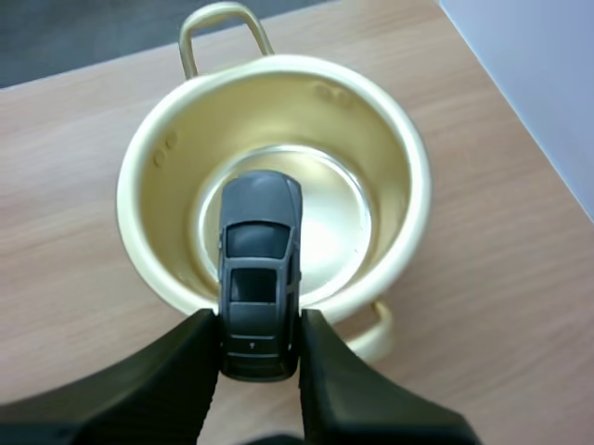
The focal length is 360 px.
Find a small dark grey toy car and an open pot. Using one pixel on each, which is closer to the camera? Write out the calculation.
Small dark grey toy car: at (260, 249), depth ≈ 10.6 cm
Open pot: at (408, 166), depth ≈ 18.7 cm
Depths: 10.6 < 18.7
Closer to the camera: small dark grey toy car
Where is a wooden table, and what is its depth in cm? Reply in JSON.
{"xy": [75, 185], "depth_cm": 27.2}
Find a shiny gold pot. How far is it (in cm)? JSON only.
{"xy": [389, 157], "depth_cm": 21.1}
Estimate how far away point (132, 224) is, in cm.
18.2
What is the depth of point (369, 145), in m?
0.23
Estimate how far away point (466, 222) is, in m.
0.25
